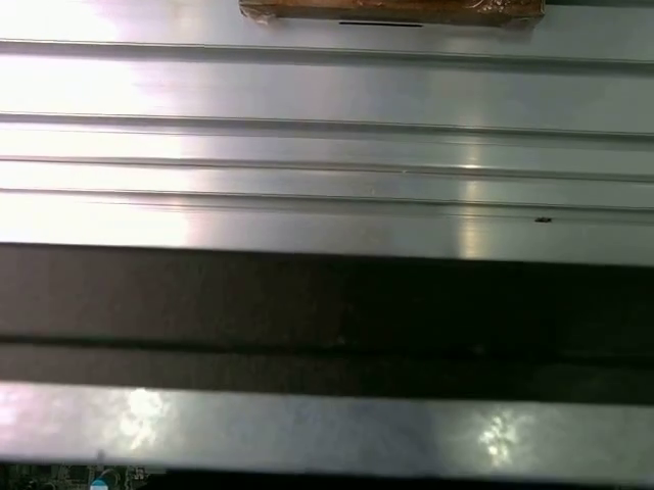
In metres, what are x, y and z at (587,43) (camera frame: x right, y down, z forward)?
(0.140, -0.110, 0.214)

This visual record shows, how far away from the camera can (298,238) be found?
0.221 meters

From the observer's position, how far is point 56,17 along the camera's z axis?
0.213 m

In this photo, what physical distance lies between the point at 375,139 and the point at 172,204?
0.379 feet

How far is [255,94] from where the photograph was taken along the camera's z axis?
0.701ft

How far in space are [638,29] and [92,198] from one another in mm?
306

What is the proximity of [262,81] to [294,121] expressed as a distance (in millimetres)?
28

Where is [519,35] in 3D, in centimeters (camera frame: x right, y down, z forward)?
(10.4, -11.4, 21.4)

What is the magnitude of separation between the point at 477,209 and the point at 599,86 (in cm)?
9.2

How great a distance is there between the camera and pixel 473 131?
8.51 inches

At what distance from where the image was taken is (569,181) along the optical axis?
0.219m

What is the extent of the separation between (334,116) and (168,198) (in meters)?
0.100

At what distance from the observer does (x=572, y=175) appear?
0.218 metres

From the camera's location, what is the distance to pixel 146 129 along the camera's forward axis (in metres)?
0.216

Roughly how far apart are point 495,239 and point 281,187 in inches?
4.71

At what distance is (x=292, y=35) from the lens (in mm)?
213

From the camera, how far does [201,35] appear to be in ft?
0.700

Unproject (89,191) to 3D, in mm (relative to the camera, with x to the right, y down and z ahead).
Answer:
(-126, -31, 216)
